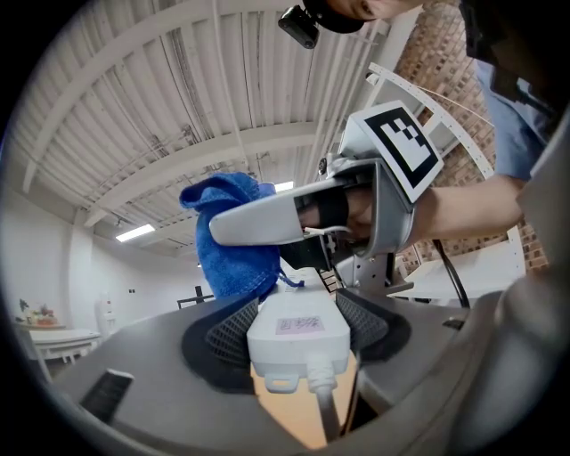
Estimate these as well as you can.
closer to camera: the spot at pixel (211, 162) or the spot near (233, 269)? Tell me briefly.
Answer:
Closer: the spot near (233, 269)
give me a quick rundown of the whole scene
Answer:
Fisheye view from a gripper in a large room with a white beamed ceiling and a brick wall on the right. The jaws have a white box with a cable between them, and just beyond it a hand in a second gripper-like device is by a bright blue fabric item. Part of a person shows at the top right, and there are white tables off to the left.
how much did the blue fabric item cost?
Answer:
can't tell from the photo
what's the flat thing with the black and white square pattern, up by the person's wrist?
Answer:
a fiducial marker tag
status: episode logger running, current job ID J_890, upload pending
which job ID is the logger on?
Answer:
The logger is on job ID J_890.
